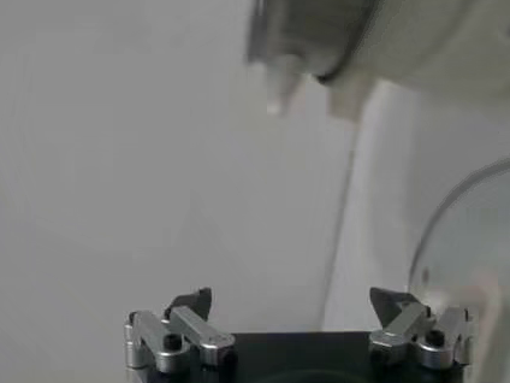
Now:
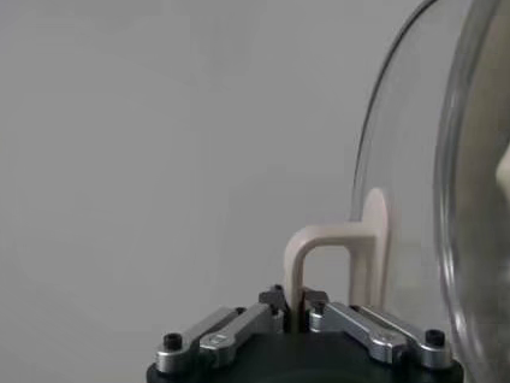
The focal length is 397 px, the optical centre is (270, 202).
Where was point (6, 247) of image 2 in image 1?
out of view
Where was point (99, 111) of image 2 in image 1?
out of view
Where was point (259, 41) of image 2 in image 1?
out of view
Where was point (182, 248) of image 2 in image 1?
[52, 72]
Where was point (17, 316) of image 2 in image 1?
out of view
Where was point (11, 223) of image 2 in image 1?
out of view
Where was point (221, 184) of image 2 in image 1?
[96, 15]
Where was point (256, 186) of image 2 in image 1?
[128, 21]
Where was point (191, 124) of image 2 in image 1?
out of view
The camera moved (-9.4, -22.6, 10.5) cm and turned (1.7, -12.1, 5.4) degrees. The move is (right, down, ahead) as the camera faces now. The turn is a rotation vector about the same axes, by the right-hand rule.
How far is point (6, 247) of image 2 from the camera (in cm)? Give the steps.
Same point in image 1: out of view, so can't triangulate
Depth ≈ 59.9 cm
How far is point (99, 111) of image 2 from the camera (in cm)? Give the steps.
Same point in image 1: out of view, so can't triangulate
Depth ≈ 55.5 cm
